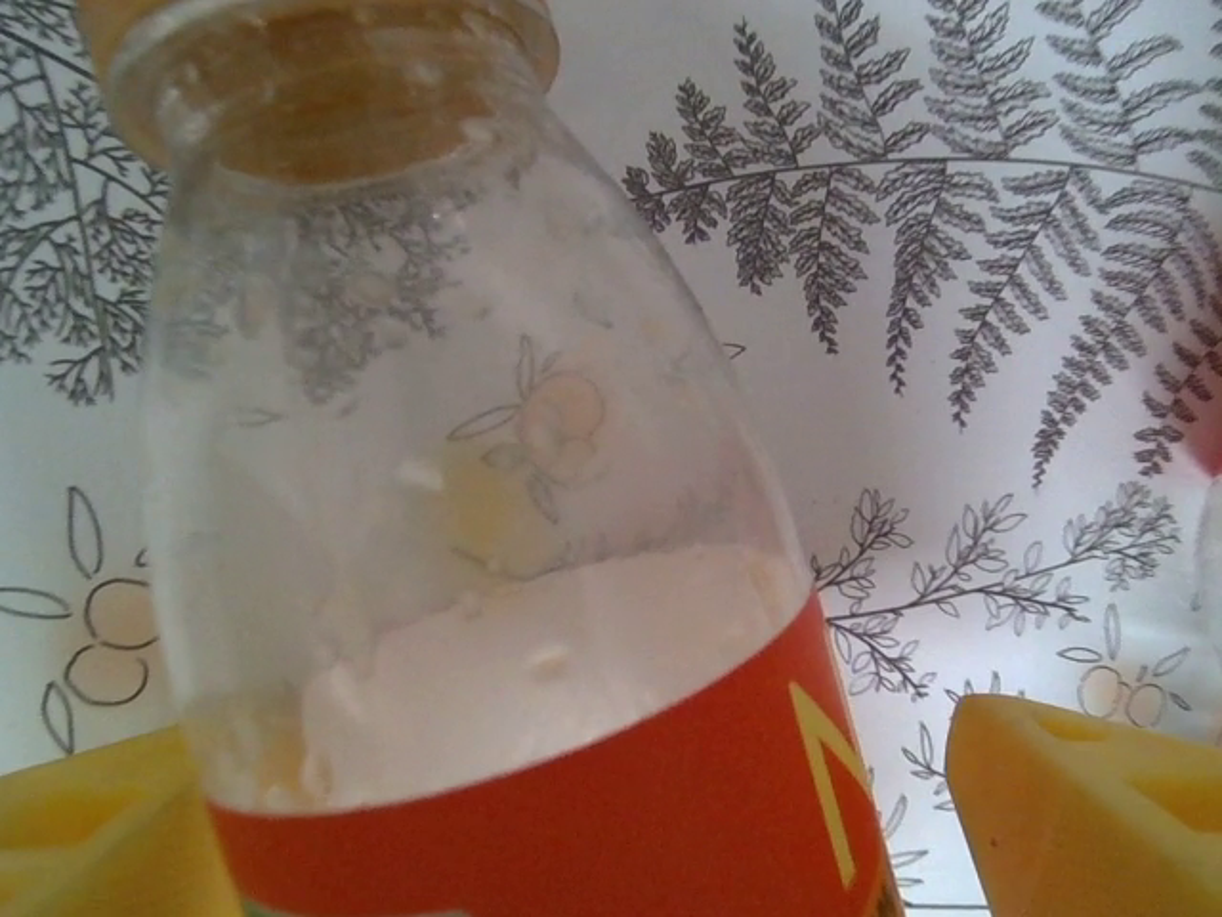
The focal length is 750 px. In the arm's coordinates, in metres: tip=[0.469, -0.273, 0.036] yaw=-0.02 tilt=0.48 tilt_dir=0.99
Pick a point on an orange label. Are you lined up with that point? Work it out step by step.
Orange label: at (631, 810)
Where the gripper would land: (605, 694)
Error right in the picture ~ -0.008 m, after correcting for the viewing angle (in raw pixels, the point is right of the landing spot)
Error up in the picture ~ 0.008 m, after correcting for the viewing angle (in raw pixels, the point is below the landing spot)
Picture right, in the arm's axes = (cos(yaw), sin(yaw)) = (cos(-0.02), sin(-0.02)) = (1.000, -0.020)
Picture up, in the arm's axes = (-sin(yaw), cos(yaw)) = (0.020, 1.000)
Move = error right * picture right + error up * picture up = -0.008 * (1.000, -0.020) + 0.008 * (0.020, 1.000) = (-0.008, 0.008) m
New position = tip + move = (0.469, -0.273) + (-0.008, 0.008) = (0.461, -0.265) m
Distance to move = sqrt((-0.008)**2 + 0.008**2) = 0.011 m
Lined up (within 0.02 m)? 0.011 < 0.02, so yes
